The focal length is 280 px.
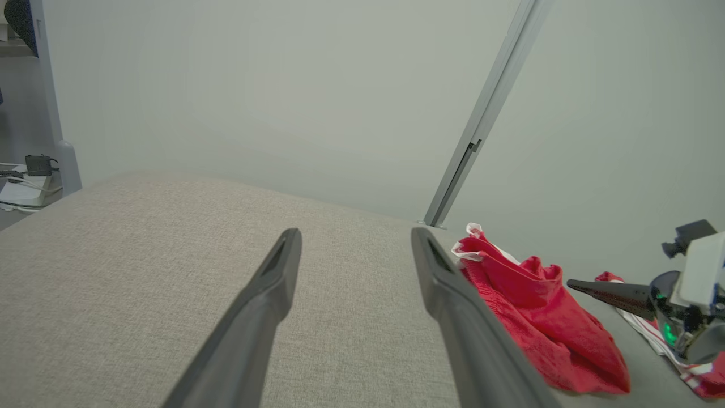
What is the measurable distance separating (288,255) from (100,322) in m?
0.217

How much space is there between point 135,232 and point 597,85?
98.3 centimetres

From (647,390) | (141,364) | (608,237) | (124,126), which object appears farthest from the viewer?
(608,237)

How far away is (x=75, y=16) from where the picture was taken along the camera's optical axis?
1.742ft

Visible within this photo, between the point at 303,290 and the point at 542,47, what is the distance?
0.762 m

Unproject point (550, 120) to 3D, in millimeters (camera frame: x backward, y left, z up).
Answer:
(-713, -492, 252)

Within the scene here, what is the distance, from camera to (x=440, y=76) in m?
0.647

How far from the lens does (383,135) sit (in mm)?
705

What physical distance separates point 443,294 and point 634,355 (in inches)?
17.02

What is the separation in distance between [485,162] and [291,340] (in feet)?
2.338

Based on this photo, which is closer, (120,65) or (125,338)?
(125,338)

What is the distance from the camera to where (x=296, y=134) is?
0.687 metres

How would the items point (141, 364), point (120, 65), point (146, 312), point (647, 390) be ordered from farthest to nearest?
point (120, 65) > point (647, 390) > point (146, 312) > point (141, 364)

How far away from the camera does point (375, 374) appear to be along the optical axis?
222mm

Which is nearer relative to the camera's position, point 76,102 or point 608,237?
point 76,102

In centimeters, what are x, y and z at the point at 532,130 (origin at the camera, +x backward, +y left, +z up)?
(-72.3, -44.7, 22.8)

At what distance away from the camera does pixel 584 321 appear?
0.264 meters

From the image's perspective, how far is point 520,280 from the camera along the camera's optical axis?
0.274m

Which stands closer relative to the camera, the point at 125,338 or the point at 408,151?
the point at 125,338

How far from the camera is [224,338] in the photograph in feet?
0.205

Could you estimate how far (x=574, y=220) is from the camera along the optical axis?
2.819 feet

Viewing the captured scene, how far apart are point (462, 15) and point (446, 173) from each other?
0.366m

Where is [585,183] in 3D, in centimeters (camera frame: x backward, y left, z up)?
(-80.0, -65.6, 9.8)
